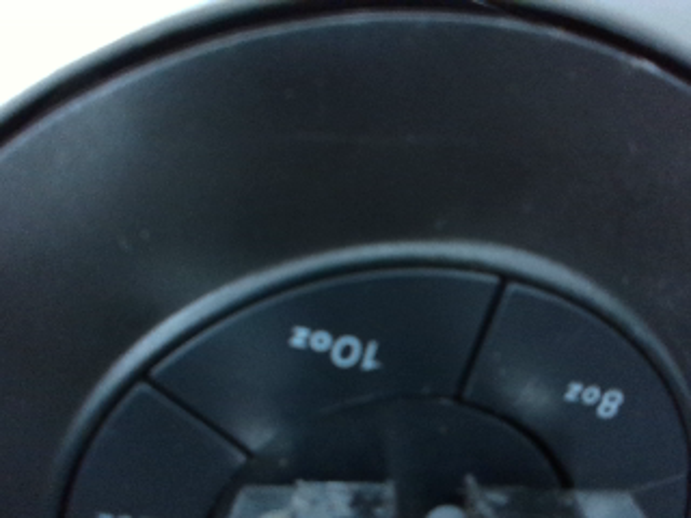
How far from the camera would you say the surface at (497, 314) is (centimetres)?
6.0 cm.
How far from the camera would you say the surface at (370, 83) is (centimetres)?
5.1 cm.
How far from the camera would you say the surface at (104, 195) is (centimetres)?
5.2 cm.
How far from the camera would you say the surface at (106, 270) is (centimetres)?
5.4 cm.
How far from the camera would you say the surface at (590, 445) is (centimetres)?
6.7 cm.
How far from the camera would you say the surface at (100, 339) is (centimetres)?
5.6 cm.
